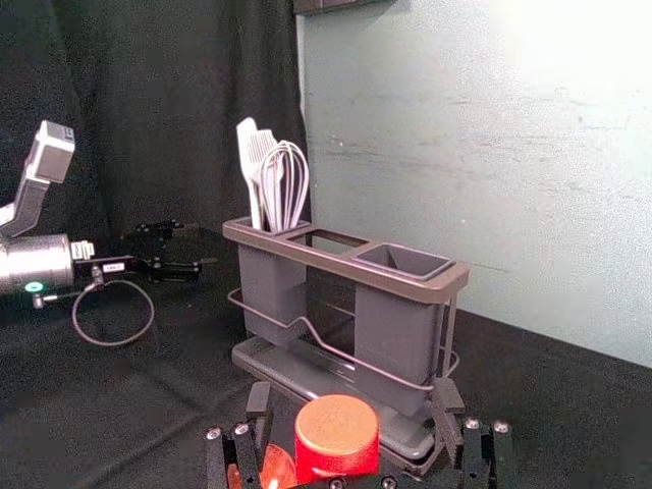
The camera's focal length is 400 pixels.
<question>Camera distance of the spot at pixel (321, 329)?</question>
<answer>0.536 m.</answer>
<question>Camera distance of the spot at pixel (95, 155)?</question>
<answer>0.803 m.</answer>
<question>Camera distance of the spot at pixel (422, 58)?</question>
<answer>0.785 m.</answer>
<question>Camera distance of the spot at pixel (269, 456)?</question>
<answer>0.293 m.</answer>
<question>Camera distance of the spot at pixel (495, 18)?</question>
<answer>0.685 m.</answer>
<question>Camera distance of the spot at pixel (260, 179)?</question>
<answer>0.378 m.</answer>
